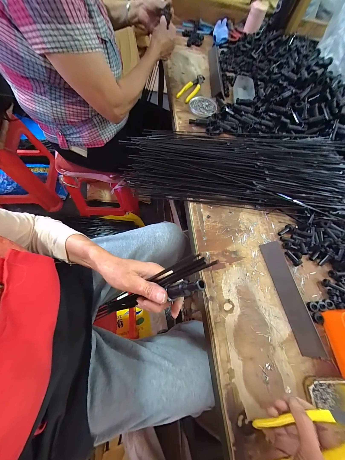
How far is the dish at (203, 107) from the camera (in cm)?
55.1
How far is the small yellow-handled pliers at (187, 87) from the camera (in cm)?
58.2
